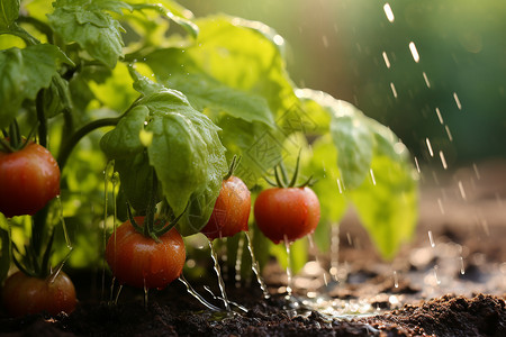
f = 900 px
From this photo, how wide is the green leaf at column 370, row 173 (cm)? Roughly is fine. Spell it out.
nine centimetres

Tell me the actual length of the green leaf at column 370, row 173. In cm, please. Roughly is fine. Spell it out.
sixteen centimetres

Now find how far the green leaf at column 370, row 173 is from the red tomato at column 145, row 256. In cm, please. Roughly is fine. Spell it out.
thirty-three centimetres

